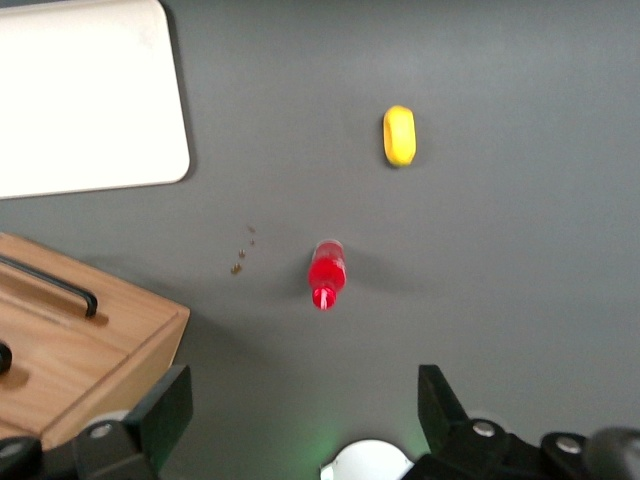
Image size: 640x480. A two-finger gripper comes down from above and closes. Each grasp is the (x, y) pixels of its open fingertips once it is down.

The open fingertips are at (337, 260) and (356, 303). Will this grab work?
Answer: No

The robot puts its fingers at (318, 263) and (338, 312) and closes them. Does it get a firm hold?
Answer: Yes

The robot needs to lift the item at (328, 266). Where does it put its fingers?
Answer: [[306, 286], [343, 293]]

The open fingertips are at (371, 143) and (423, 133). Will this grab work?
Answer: Yes

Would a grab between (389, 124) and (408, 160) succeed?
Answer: No

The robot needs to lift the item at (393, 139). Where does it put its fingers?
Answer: [[377, 139], [418, 135]]

